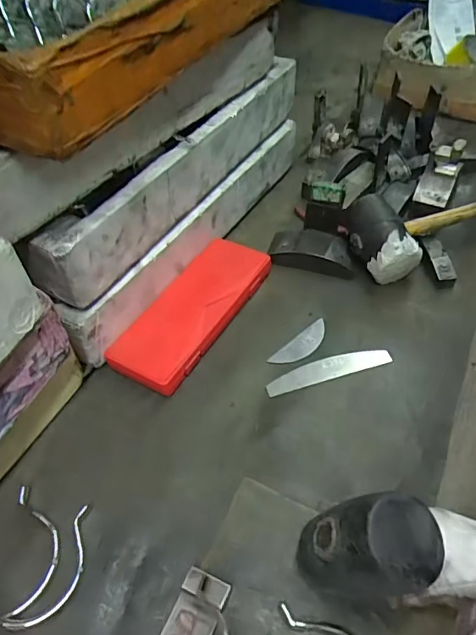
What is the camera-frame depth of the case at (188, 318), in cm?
62.3
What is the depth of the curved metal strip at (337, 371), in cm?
57.2
